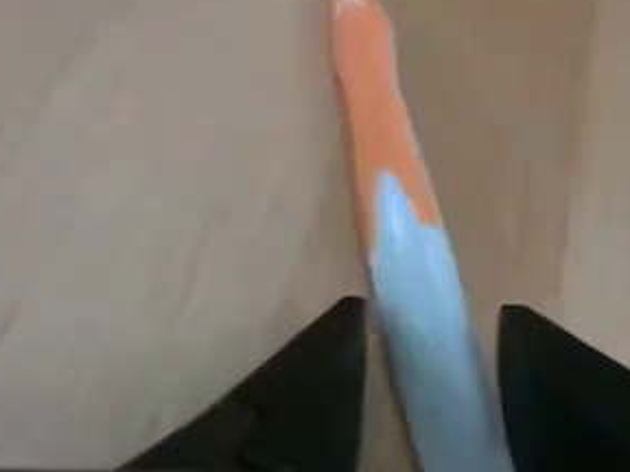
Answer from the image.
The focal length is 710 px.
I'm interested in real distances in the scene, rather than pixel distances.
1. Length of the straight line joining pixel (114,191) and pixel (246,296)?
2 cm.
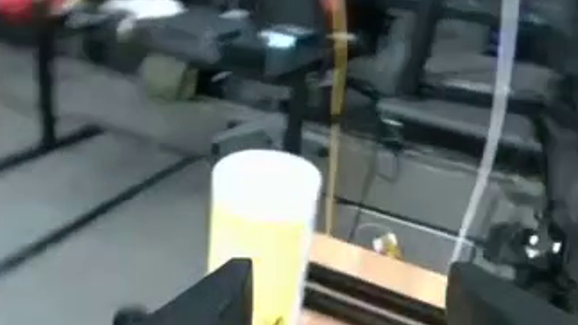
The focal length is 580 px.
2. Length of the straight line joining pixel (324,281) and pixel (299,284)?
16 cm.
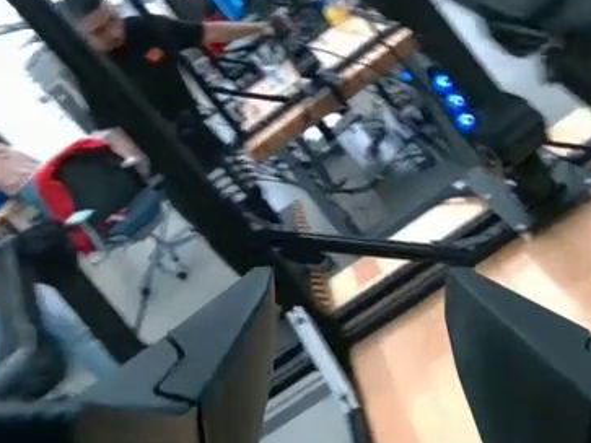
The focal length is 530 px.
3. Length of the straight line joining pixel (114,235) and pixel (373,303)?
316 cm.
